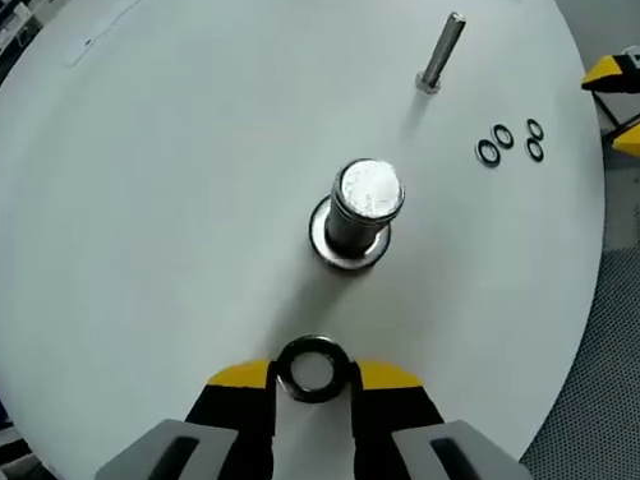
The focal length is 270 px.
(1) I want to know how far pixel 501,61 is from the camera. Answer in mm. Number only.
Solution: 159
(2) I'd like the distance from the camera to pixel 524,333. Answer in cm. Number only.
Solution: 12.4
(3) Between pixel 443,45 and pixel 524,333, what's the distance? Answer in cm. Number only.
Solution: 17.5
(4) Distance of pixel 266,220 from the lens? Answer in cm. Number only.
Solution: 13.5
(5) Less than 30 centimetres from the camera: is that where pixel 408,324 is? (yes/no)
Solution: yes
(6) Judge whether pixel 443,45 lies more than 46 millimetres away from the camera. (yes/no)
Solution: yes
